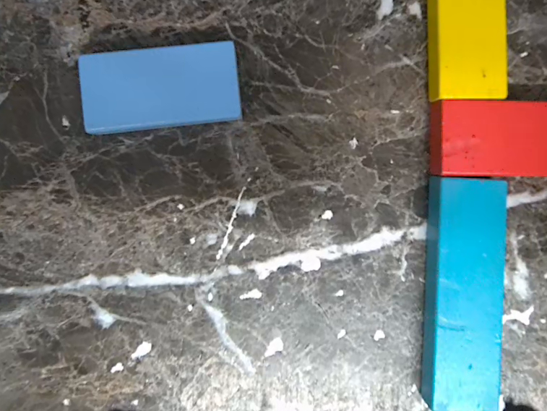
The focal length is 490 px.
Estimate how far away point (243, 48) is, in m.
0.208
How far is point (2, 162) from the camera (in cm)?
19.8
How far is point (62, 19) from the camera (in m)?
0.202
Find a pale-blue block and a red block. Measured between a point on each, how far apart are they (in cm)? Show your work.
Pale-blue block: at (152, 87), depth ≈ 19.0 cm
Red block: at (490, 139), depth ≈ 20.1 cm
Gap in the image plane ≈ 13.7 cm
Depth gap = 20.1 - 19.0 = 1.1 cm
Distance = √(gap in the image plane² + depth gap²) = √(13.7² + 1.1²) = 13.7 cm
